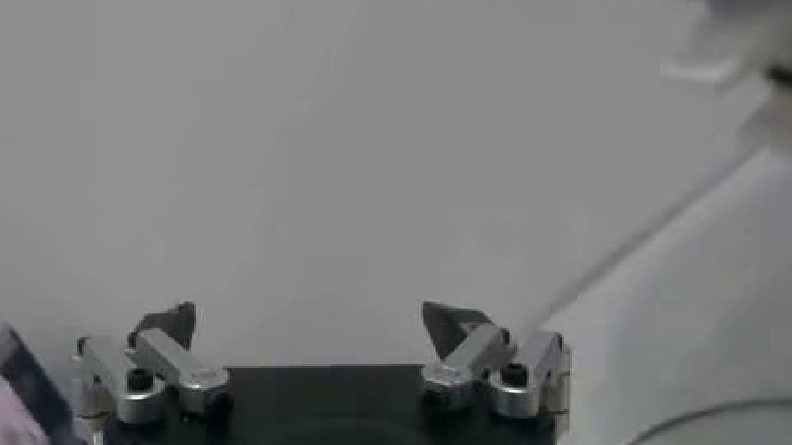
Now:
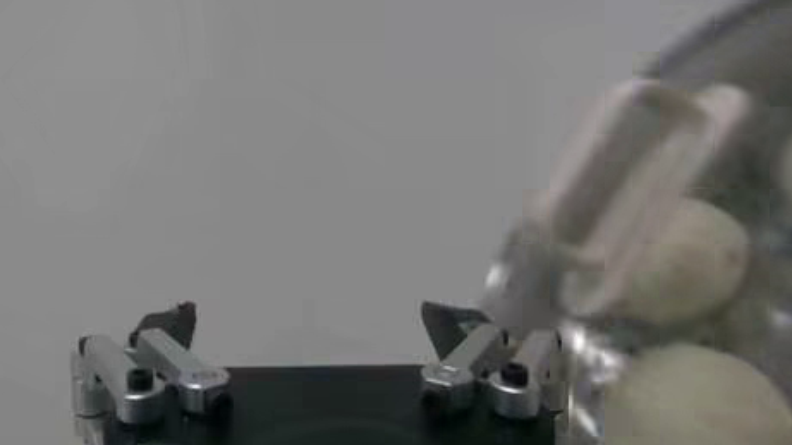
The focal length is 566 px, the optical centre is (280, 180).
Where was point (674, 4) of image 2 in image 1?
out of view
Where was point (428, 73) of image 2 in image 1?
out of view
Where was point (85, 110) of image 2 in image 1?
out of view
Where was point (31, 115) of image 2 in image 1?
out of view
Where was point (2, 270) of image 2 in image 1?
out of view
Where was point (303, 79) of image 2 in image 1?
out of view
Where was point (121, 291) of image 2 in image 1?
out of view
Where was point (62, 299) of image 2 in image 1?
out of view
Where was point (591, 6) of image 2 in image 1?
out of view
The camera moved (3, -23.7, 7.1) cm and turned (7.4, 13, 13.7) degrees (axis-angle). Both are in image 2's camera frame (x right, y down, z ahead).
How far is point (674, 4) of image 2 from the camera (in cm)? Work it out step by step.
Same point in image 1: out of view, so can't triangulate
Estimated depth ≈ 52.0 cm
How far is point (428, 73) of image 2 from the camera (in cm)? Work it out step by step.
Same point in image 1: out of view, so can't triangulate
Estimated depth ≈ 53.8 cm
